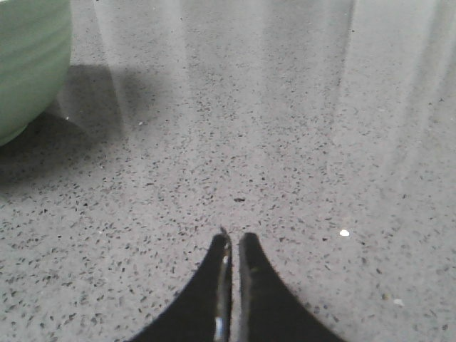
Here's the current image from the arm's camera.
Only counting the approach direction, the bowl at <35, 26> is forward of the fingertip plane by 106 mm.
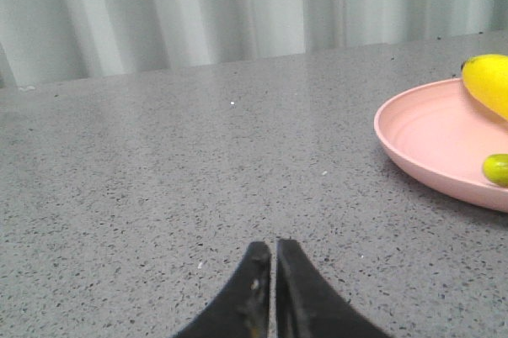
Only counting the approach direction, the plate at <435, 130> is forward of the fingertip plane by 227 mm.
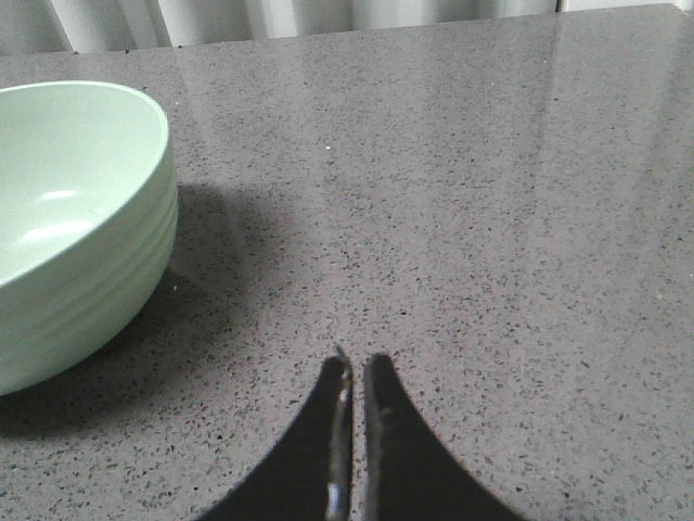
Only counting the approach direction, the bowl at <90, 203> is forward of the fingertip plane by 232 mm.
